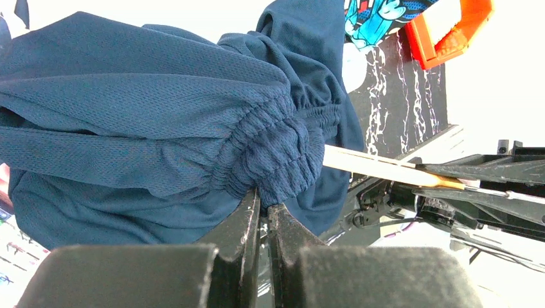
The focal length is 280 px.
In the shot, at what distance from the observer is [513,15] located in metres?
0.513

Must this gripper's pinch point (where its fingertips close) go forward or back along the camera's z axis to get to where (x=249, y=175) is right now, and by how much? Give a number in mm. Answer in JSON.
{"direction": "back", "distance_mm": 27}

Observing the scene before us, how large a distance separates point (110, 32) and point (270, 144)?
0.103m

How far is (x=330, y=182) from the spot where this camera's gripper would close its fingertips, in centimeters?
27.0

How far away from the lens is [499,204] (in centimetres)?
19.1

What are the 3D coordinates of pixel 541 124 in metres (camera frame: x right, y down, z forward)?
(0.542, -0.063, 0.543)

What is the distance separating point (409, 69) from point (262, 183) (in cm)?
52.1

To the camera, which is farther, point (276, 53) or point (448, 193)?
point (276, 53)

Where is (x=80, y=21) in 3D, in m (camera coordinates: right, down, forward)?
(-0.098, -0.071, 0.144)

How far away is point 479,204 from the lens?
0.209 meters

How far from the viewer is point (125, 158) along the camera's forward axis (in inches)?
5.09

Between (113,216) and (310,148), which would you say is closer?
(310,148)

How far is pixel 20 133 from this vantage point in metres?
0.125

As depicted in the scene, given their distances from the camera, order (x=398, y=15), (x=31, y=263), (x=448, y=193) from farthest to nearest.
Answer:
1. (x=398, y=15)
2. (x=31, y=263)
3. (x=448, y=193)

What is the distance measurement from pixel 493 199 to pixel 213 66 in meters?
0.207

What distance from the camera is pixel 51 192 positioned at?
20.7 cm

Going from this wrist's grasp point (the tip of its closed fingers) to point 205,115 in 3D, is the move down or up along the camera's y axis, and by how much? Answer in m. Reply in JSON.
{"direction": "up", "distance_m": 0.037}

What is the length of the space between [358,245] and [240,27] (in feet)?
1.380

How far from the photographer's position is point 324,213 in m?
0.404

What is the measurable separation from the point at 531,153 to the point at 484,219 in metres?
0.065

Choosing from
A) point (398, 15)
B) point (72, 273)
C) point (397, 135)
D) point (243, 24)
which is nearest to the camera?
point (72, 273)

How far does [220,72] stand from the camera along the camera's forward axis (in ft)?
0.441

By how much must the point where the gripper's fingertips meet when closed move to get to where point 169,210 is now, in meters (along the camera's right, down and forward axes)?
(-0.092, 0.034, 0.118)

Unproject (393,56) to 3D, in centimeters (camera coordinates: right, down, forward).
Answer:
(22.5, -18.0, 49.5)

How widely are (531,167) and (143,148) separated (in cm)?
24.5

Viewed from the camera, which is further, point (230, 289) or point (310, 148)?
point (310, 148)

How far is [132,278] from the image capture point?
3.0 centimetres
